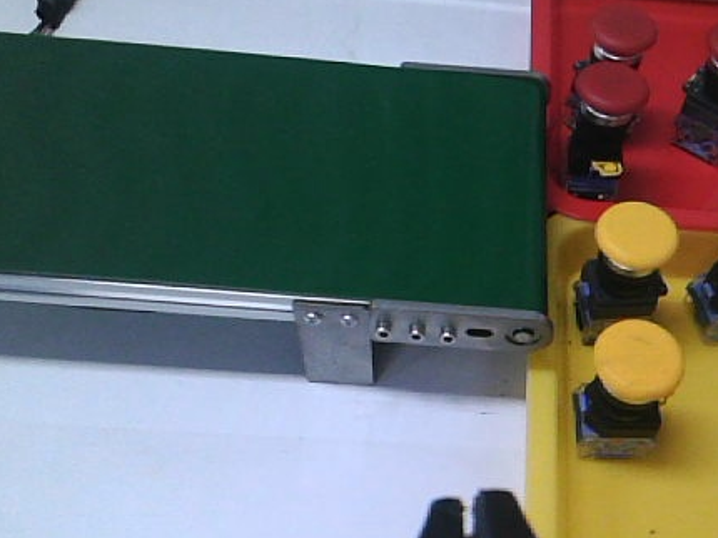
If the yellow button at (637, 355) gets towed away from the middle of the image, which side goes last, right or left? Left.
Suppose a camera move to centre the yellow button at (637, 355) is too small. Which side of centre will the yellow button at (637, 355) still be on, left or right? Right.
